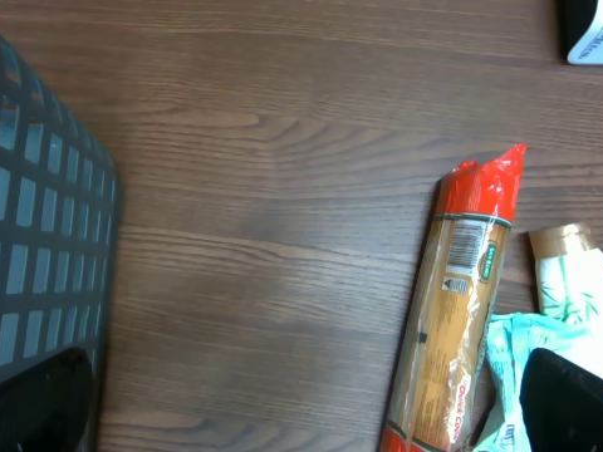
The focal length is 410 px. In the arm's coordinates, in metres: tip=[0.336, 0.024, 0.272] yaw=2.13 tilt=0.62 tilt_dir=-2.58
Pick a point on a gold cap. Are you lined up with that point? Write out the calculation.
Gold cap: at (559, 240)
Where the gripper would land if lowered straight down: (298, 315)
Offset right in the picture ≈ 0.223 m
Offset up in the picture ≈ 0.067 m
Picture right, in the arm's axes = (cos(yaw), sin(yaw)) = (cos(2.13), sin(2.13)) = (-0.531, 0.848)
Picture up, in the arm's axes = (-sin(yaw), cos(yaw)) = (-0.848, -0.531)
Move = offset right × picture right + offset up × picture up = 0.223 × (-0.531, 0.848) + 0.067 × (-0.848, -0.531) = (-0.175, 0.154) m
Target = tip + move = (0.336, 0.024) + (-0.175, 0.154) = (0.161, 0.178) m
Distance to move = √((-0.175)² + 0.154²) = 0.233 m
Lined up (within 0.02 m)? 0.233 ≥ 0.02, so no
